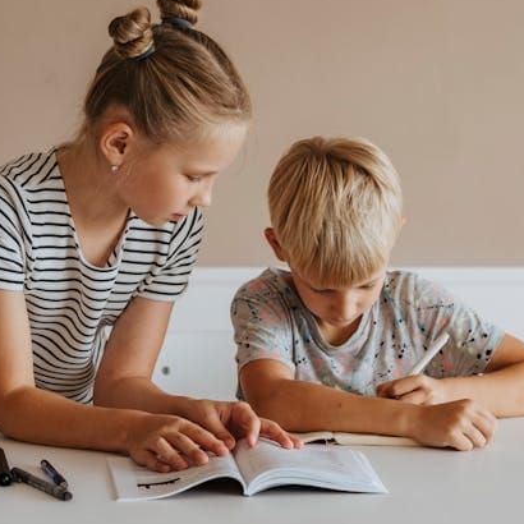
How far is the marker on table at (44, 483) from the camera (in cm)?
128.5
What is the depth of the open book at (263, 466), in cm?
130.3
